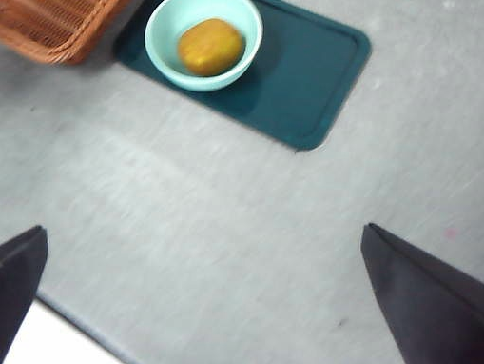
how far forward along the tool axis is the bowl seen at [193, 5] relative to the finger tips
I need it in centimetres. Depth-wise, along the approach, the bowl seen at [193, 5] lies in front of the fingers by 39.3 cm.
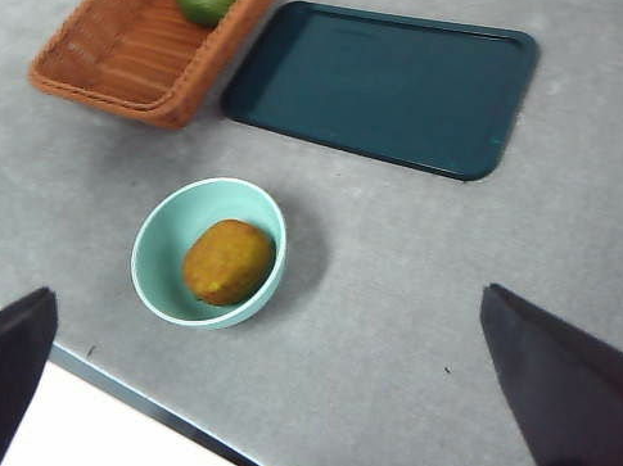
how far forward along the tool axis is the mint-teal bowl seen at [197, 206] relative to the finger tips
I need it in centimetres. Depth-wise, along the approach, the mint-teal bowl seen at [197, 206] lies in front of the fingers by 33.5 cm.
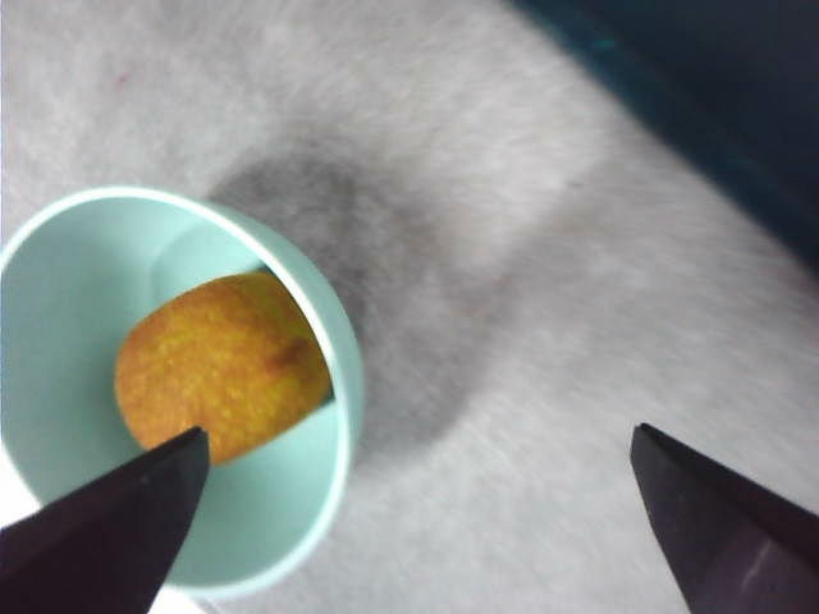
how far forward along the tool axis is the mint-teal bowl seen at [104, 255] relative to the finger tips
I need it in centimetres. Depth-wise, along the approach, the mint-teal bowl seen at [104, 255] lies in front of the fingers by 7.7 cm.
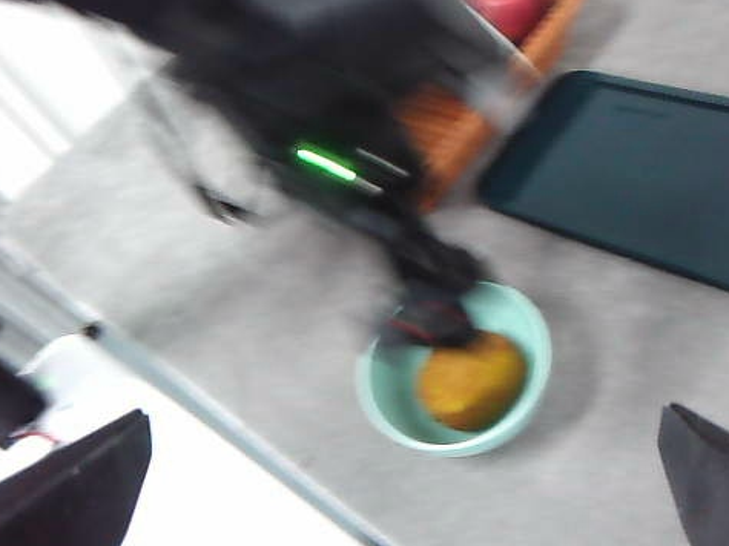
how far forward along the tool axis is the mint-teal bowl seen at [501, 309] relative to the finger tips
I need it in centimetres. Depth-wise, along the approach, the mint-teal bowl seen at [501, 309] lies in front of the fingers by 31.6 cm.
